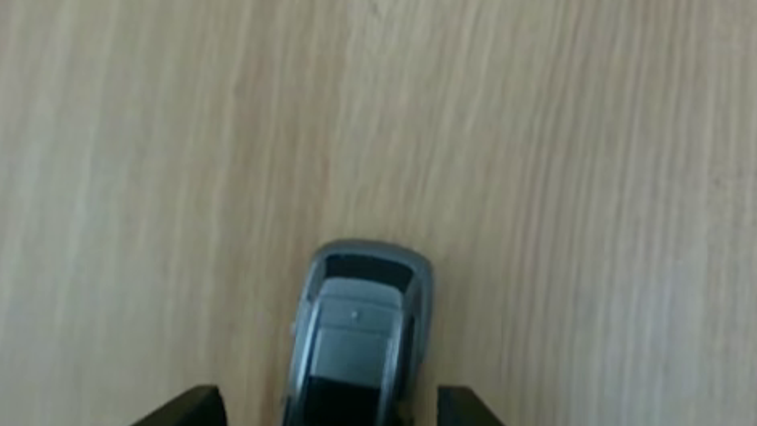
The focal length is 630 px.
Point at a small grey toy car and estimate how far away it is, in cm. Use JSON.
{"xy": [364, 306], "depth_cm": 11.8}
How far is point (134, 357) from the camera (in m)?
0.138
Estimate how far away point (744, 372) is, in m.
0.138
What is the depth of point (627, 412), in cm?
13.8
